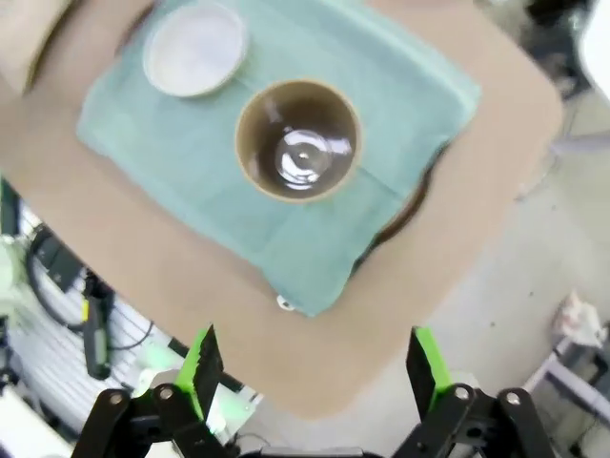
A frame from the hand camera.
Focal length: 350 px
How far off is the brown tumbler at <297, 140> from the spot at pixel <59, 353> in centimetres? 68
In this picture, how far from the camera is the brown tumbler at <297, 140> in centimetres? 37
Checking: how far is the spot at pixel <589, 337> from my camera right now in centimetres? 125
